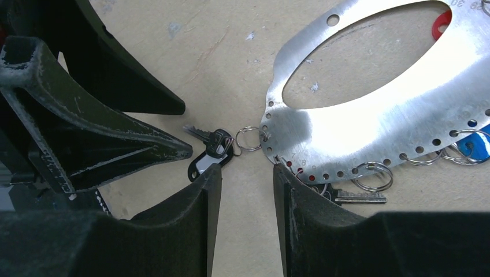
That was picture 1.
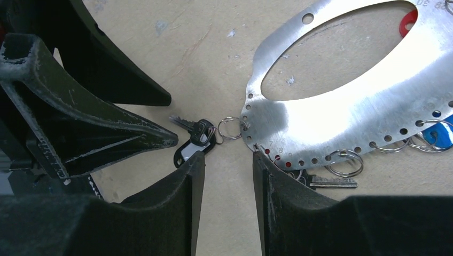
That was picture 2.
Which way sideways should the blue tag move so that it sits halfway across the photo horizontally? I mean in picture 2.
left

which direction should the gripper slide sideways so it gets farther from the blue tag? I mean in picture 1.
left

